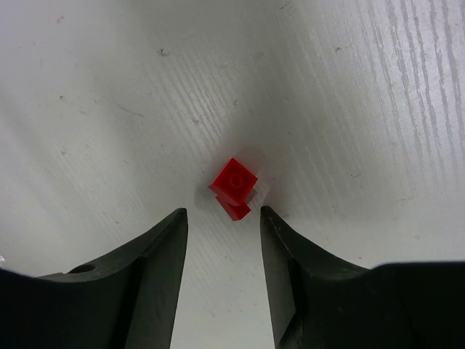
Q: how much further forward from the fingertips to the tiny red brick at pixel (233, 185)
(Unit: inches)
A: 0.2 in
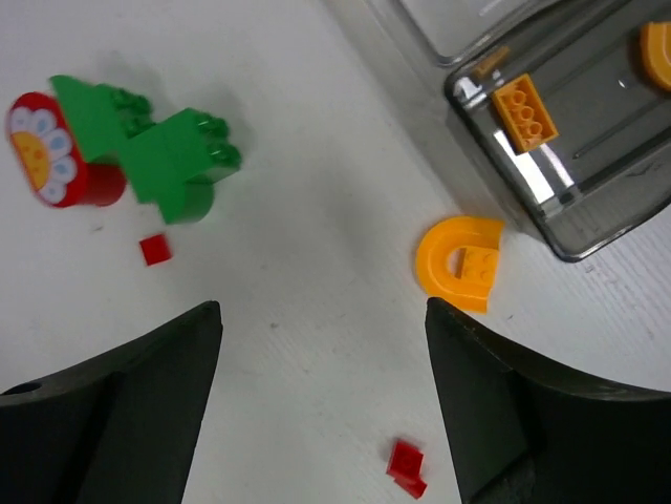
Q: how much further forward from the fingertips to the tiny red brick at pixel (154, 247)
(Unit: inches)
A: 3.3 in
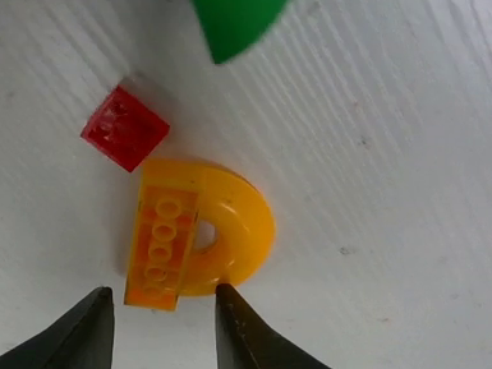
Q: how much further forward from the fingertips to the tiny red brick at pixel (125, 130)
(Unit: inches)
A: 0.8 in
